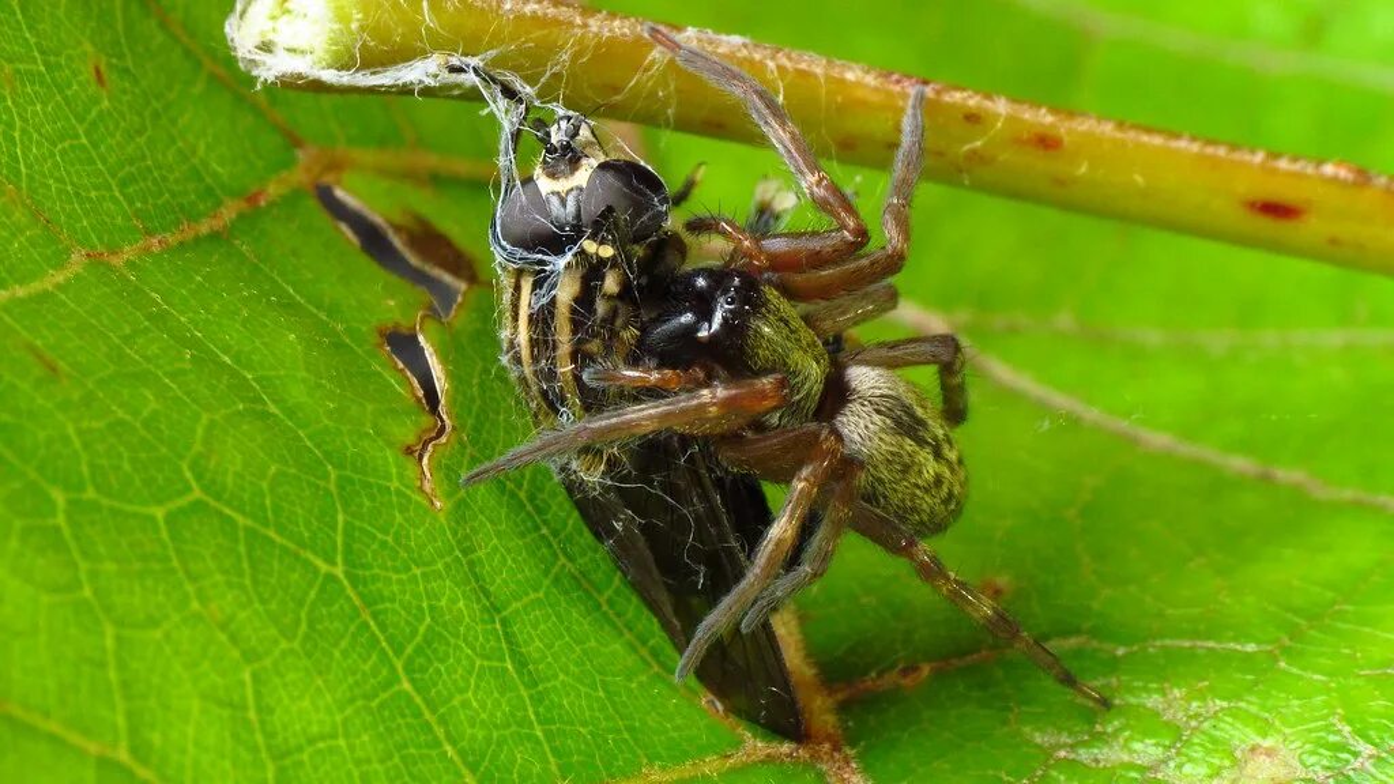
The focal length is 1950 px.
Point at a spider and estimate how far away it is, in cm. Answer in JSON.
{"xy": [803, 388], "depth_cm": 2.9}
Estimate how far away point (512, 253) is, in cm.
2.7
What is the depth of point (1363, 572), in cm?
2.8
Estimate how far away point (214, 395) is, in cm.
2.3
